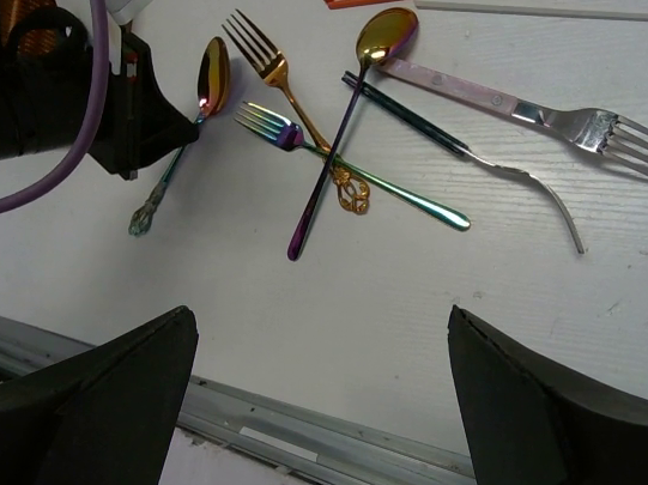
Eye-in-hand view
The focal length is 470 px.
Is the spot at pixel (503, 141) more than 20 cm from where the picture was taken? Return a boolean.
True

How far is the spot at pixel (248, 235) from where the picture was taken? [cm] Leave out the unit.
40

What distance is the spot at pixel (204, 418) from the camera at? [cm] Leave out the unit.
41

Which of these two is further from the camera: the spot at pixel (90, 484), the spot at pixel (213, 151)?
spot at pixel (213, 151)

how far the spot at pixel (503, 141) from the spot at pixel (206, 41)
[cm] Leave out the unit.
29

